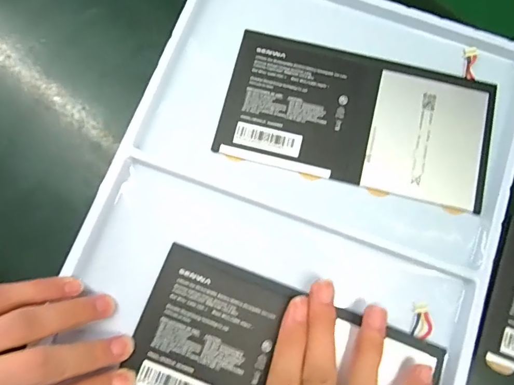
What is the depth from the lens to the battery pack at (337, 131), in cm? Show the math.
Edge pixels: (227, 89), (488, 150)
Physical size across the view ≈ 17.6 cm
Size in the image = √((488 − 227)² + (150 − 89)²) = 268 px
Focal length ≈ 420 px
Depth = focal length × physical size / size in the image = 420 × 17.6 / 268 = 27.6 cm
